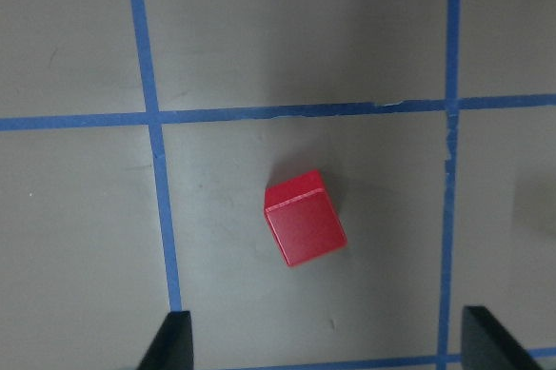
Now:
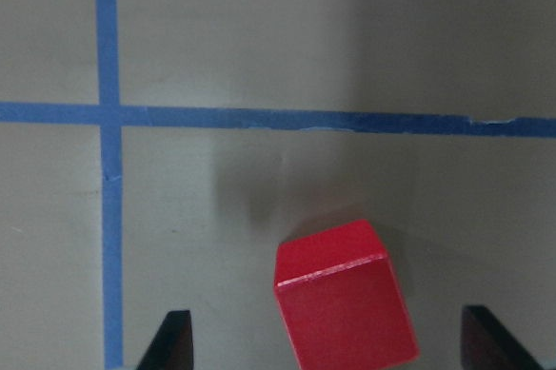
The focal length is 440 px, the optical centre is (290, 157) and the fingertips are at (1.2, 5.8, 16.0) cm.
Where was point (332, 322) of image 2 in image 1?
[297, 229]
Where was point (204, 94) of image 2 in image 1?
[210, 101]
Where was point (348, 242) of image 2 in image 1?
[303, 183]
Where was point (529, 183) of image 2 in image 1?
[414, 140]
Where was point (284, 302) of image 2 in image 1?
[269, 221]
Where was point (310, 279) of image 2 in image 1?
[283, 205]
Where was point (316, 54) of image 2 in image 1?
[277, 71]
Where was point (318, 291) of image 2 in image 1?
[288, 212]
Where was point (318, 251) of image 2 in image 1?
[287, 190]
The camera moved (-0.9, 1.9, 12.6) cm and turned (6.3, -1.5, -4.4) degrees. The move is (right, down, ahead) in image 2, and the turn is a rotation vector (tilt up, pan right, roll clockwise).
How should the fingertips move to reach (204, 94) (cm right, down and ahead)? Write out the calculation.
Match in image 1: (210, 101)
Lens distortion: small
With the camera's turn undone = (210, 101) rotated by (-6.3, 1.5, 4.4) degrees = (225, 144)
Shift in y = 144 - 94 = 50 px
Pixels from centre = 144 - 157 = -13 px
Depth = (focal length * move down - pixels from centre * move ahead) / shift = (440 * 1.9 - (-13) * 12.6) / 50 = (836 - (-163.8)) / 50 = 999.8 / 50 = 20.0 cm
Right of the camera = (x - centre x) * depth / focal length = (204 - 290) * 20.0 / 440 = -3.9 cm
Down from the camera = (y - centre y) * depth / focal length = (94 - 157) * 20.0 / 440 = -2.9 cm
From the fingertips = (right, down, depth) - fingertips = (-3.9, -2.9, 20.0) - (1.2, 5.8, 16.0) = (-5.1, -8.7, 4.0) cm
Between the fingers? no
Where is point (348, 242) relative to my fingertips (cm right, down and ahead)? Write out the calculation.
Match in image 1: (303, 183)
Lens distortion: small
With the camera's turn undone = (303, 183) rotated by (-6.3, 1.5, 4.4) degrees = (311, 233)
Shift in x = 311 - 348 = -37 px
Pixels from centre = 311 - 290 = 21 px
Depth = (focal length * move right - pixels from centre * move ahead) / shift = (440 * (-0.9) - 21 * 12.6) / (-37) = (-396 - 264.6) / (-37) = -660.6 / (-37) = 17.9 cm
Right of the camera = (x - centre x) * depth / focal length = (348 - 290) * 17.9 / 440 = 2.4 cm
Down from the camera = (y - centre y) * depth / focal length = (242 - 157) * 17.9 / 440 = 3.5 cm
From the fingertips = (right, down, depth) - fingertips = (2.4, 3.5, 17.9) - (1.2, 5.8, 16.0) = (1.2, -2.3, 1.9) cm
Between the fingers? no
